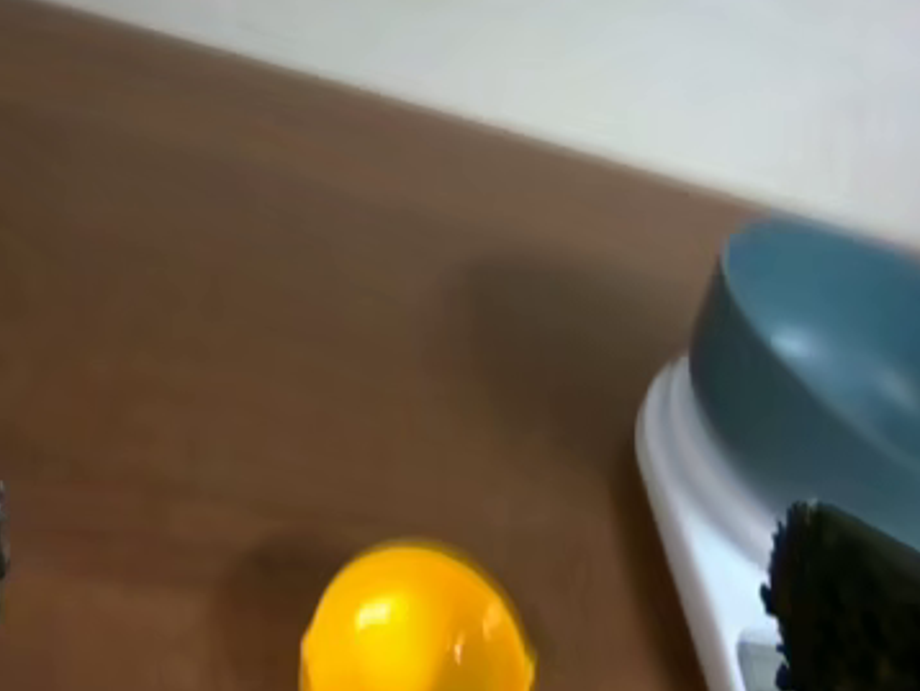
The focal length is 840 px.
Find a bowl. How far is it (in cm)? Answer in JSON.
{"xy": [895, 409], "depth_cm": 39.3}
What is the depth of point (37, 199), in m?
0.40
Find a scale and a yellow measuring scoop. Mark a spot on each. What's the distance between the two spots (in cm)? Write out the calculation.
Scale: pixel (718, 525), depth: about 32.2 cm
Yellow measuring scoop: pixel (415, 643), depth: about 25.1 cm
Difference across the image: about 11.9 cm
Depth difference = 32.2 - 25.1 = 7.1 cm
Distance = sqrt(difference across the image^2 + depth difference^2) = sqrt(11.9^2 + 7.1^2) = 13.9 cm
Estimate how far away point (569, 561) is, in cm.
31.8
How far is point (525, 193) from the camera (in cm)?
56.5
